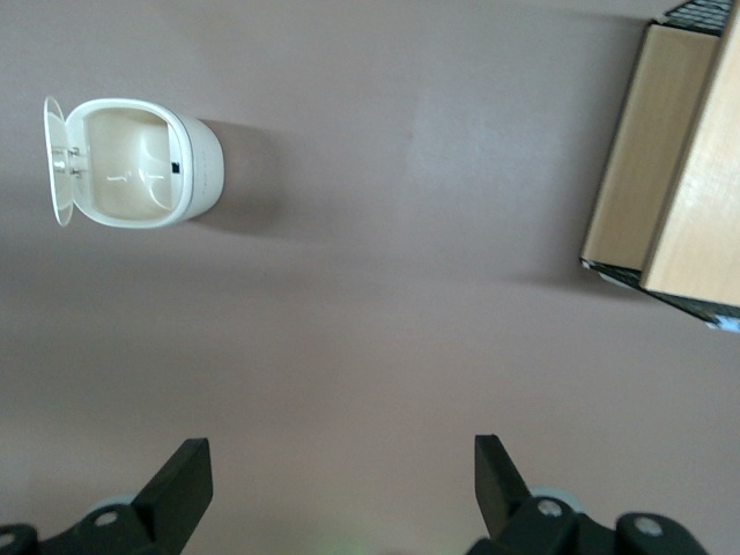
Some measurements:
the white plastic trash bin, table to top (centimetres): 17.2
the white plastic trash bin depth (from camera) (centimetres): 53.7
